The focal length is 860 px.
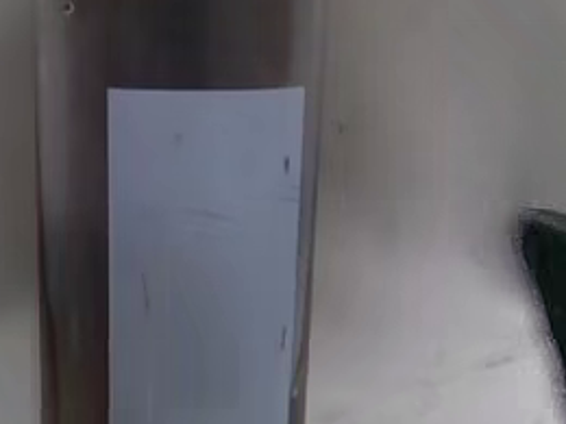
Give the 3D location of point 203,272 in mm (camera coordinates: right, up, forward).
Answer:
(-7, -5, 77)

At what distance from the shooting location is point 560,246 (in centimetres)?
9.0

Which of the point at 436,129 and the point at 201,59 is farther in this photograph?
the point at 436,129

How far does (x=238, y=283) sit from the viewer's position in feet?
0.257

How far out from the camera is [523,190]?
10.4 cm

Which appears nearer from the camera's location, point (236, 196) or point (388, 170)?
point (236, 196)

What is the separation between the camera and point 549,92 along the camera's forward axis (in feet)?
0.332

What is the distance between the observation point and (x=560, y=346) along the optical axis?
9.3 cm

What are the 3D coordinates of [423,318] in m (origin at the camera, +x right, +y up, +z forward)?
(0.016, -0.013, 0.106)

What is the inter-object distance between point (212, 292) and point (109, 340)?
0.011 m

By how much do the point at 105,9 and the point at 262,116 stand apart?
0.016 meters

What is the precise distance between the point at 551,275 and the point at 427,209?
0.054 ft

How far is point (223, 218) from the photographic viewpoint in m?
0.076

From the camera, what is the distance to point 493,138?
102 millimetres

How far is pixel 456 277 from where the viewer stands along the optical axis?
10.6 centimetres

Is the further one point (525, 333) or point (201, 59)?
point (525, 333)

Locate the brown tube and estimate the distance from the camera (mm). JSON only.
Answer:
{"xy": [201, 294], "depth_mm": 77}

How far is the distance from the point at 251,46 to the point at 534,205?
4.6 cm
